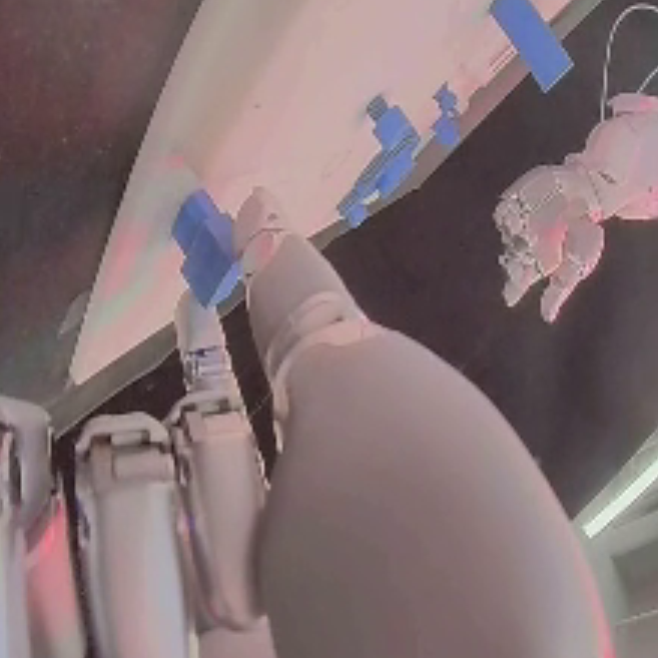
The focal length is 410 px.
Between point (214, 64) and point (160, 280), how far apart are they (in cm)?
10.1

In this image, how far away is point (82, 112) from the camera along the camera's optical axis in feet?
0.23

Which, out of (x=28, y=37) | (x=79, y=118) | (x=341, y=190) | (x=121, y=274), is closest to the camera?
(x=28, y=37)

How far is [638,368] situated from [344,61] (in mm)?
1448

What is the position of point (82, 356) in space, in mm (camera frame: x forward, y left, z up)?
(147, 101, -7)

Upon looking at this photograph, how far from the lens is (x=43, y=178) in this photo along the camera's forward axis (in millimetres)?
72

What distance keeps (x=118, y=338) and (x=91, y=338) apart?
25mm

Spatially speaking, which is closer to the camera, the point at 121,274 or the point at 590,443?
the point at 121,274

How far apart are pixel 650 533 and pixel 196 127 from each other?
3607mm

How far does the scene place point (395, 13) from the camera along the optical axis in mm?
96

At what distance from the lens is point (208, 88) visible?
82 millimetres

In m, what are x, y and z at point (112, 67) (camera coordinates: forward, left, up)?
(0.067, 0.041, 0.042)

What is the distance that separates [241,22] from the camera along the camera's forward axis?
0.07 metres

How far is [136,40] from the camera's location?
0.216ft

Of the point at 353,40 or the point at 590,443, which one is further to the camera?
the point at 590,443

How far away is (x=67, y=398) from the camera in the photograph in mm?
176

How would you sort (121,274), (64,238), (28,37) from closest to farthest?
(28,37) < (64,238) < (121,274)

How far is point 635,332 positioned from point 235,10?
1442 mm

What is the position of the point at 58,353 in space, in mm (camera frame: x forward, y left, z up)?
(134, 103, -6)

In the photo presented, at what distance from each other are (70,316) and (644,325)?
147.8 cm

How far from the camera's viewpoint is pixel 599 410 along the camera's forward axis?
1.15m

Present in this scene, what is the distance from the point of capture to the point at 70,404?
18.4 cm

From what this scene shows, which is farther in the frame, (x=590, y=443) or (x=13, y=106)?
(x=590, y=443)
